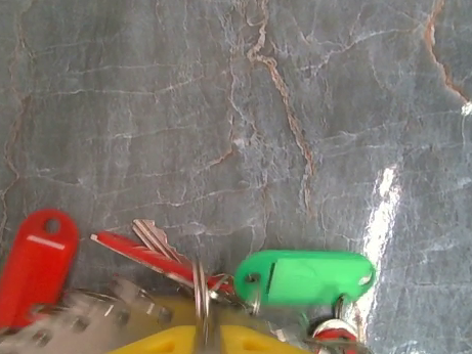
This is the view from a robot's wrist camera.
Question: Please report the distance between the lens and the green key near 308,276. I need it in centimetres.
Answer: 13.3 cm

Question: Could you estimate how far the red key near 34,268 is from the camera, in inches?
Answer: 5.3 in

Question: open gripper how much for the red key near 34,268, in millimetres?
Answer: 21 mm

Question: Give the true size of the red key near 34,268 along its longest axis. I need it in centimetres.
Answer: 4.2 cm

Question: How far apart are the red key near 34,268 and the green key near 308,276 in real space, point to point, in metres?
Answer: 0.091 m

